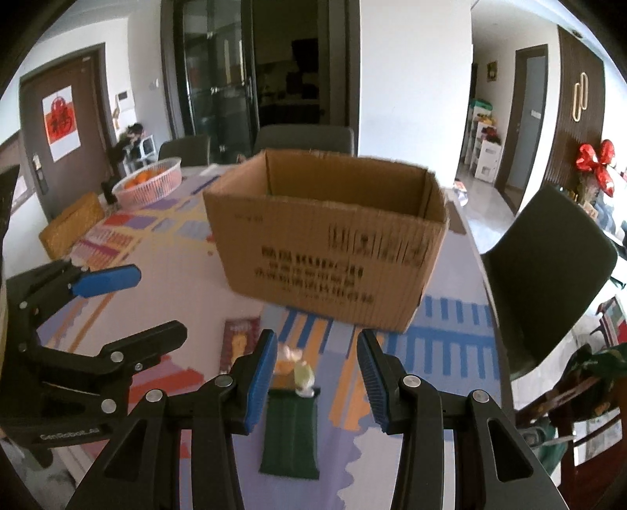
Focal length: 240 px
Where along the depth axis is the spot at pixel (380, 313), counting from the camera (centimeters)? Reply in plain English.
Its depth is about 24.6 centimeters.
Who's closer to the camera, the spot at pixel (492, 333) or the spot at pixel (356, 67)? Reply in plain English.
The spot at pixel (492, 333).
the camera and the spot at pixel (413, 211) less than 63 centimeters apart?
yes
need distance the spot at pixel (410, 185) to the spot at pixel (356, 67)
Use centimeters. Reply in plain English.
117.4 centimeters or so.
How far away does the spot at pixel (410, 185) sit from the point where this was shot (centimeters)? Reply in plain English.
I'd estimate 28.0 centimeters.
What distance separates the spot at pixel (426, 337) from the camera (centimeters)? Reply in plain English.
I'd say 25.9 centimeters.
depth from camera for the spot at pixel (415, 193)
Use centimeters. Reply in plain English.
28.4 centimeters.
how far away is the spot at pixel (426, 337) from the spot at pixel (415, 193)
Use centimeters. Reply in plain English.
Somewhere around 18.0 centimeters.
